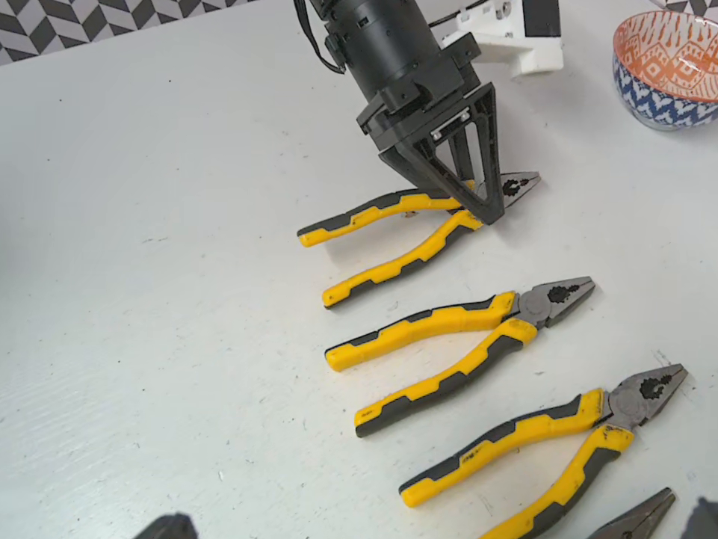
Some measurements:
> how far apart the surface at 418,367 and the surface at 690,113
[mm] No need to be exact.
295 millimeters.
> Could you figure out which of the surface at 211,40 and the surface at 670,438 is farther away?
The surface at 211,40.
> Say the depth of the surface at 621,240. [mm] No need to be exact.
346 millimeters.
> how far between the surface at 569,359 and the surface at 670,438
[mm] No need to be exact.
66 millimeters.
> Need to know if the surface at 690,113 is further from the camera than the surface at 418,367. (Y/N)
Y.
